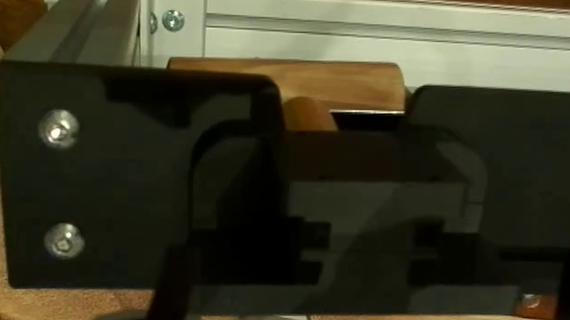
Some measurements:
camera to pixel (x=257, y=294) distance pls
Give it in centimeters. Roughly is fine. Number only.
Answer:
19
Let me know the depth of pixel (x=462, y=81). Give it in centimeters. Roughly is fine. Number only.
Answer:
47
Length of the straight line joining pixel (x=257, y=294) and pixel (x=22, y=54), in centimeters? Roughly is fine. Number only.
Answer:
11
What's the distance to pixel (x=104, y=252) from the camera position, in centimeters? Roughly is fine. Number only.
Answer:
23
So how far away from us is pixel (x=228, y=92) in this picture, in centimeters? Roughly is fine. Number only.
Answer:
22
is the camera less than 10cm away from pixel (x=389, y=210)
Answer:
nope
